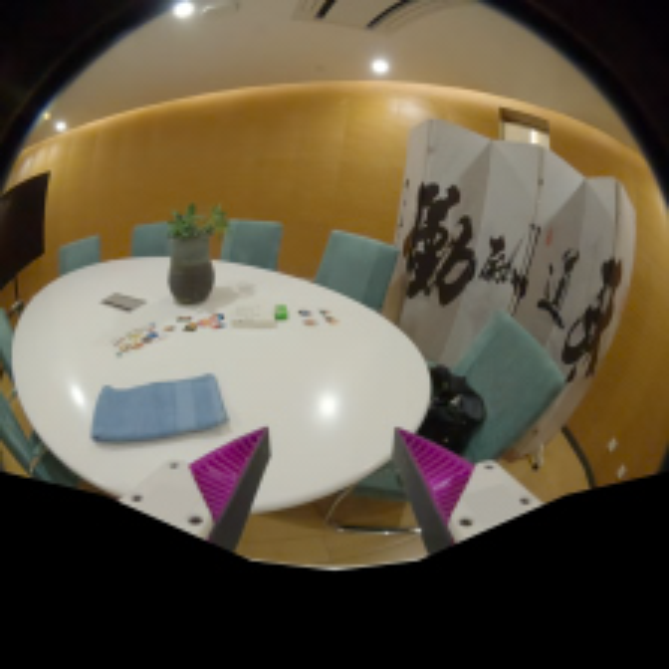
Operator: Can you see the card? (yes/no)
Robot: Yes
Operator: How far off is the potted plant at (195, 258) from pixel (470, 144) in mm? Not visible? Then just say 'skip'.
Robot: 1638 mm
Operator: Estimate the distance from the camera to the round white table at (285, 374). Report lengths in mm. Not visible? Then just say 'skip'.
Robot: 677 mm
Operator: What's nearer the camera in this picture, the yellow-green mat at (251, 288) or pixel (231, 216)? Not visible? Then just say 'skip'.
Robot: skip
